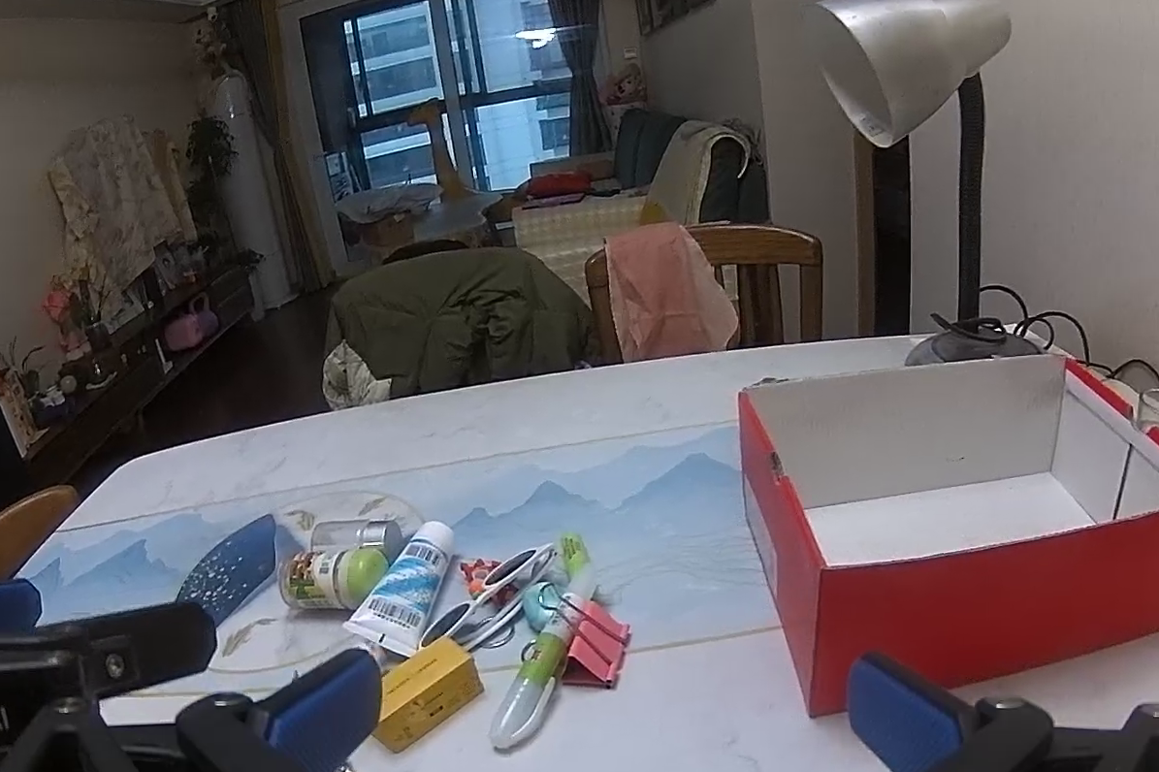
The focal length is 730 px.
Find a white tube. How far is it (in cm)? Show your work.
Position in the image: (404, 590)
Edges: (388, 570), (435, 606)
Span in the image = sqrt((435 - 388)^2 + (606 - 570)^2) = 59 px
True span ≈ 4.2 cm
Depth = focal length * true span / span in the image = 730 * 4.2 / 59 = 52.0 cm
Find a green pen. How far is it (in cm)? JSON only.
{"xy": [533, 682], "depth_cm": 40.9}
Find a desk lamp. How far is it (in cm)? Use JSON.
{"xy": [914, 80], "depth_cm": 45.3}
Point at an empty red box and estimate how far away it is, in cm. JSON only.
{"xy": [982, 527], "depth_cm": 49.5}
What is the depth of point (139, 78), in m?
3.094
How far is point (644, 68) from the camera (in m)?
4.049
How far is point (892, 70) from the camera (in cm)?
44.5
